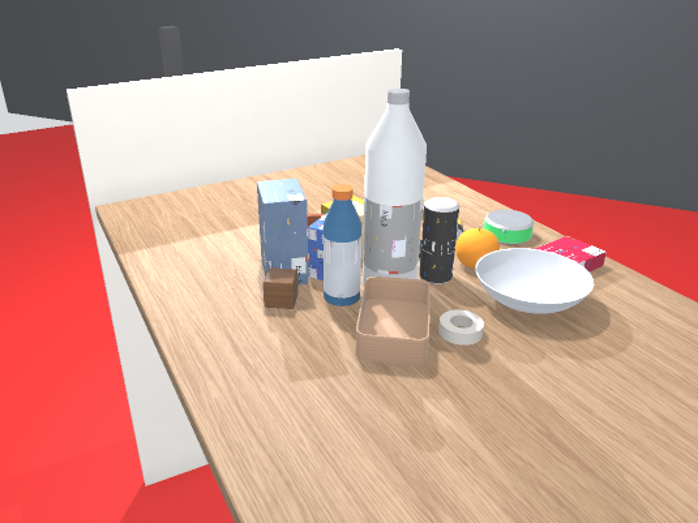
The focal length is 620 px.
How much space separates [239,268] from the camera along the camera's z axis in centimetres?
106.7

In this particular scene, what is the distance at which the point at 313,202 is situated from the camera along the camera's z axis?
131.9cm

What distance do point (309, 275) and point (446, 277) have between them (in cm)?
22.2

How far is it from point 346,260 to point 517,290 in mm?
282

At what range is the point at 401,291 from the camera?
97.0 cm

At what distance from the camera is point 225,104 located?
134.9 cm

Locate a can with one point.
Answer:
[439,240]

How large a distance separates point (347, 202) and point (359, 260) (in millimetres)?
95

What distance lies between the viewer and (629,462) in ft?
2.311

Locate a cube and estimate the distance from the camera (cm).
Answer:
(281, 288), 93.8 cm

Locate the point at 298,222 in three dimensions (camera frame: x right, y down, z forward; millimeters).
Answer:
(-79, -61, 966)

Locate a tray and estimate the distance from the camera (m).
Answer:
[394,317], 0.936 m

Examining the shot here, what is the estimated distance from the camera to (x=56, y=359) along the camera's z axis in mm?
2180

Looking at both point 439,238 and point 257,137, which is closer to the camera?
point 439,238

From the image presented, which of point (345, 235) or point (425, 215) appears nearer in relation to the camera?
point (345, 235)

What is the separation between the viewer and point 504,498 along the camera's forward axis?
2.146 feet

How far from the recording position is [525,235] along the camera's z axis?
45.22 inches

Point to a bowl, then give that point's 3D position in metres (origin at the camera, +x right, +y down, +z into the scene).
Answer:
[534, 279], at (0.294, 0.029, 1.031)

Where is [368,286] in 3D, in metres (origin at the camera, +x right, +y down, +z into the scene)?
(0.029, 0.038, 0.966)

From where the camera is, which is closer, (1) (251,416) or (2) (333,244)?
(1) (251,416)

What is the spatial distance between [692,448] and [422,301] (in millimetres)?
387
